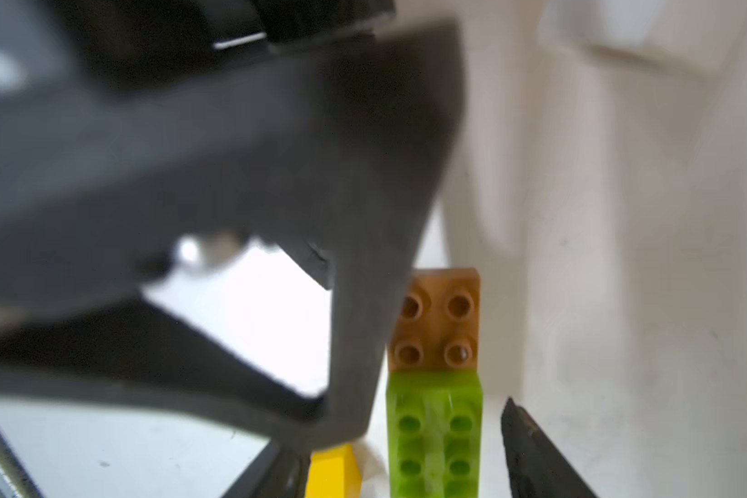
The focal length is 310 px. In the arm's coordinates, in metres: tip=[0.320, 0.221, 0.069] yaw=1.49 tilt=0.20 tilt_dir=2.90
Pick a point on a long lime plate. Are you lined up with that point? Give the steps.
Long lime plate: pixel (435, 440)
Where the gripper would land: (402, 425)
Gap right in the image ~ 0.011 m
Gap up in the image ~ -0.007 m
Image right, in the arm's axes = (cos(yaw), sin(yaw)) = (cos(1.49), sin(1.49)) = (0.081, 0.997)
Image up, in the arm's axes = (-sin(yaw), cos(yaw)) = (-0.997, 0.081)
Move = gap right * image right + gap up * image up = 0.011 * (0.081, 0.997) + (-0.007) * (-0.997, 0.081) = (0.008, 0.010) m
Goal = tip + move = (0.320, 0.221) + (0.008, 0.010) = (0.328, 0.231) m
Length of the move = sqrt(0.008**2 + 0.010**2) = 0.013 m
Lined up (within 0.02 m)? 0.013 < 0.02, so yes
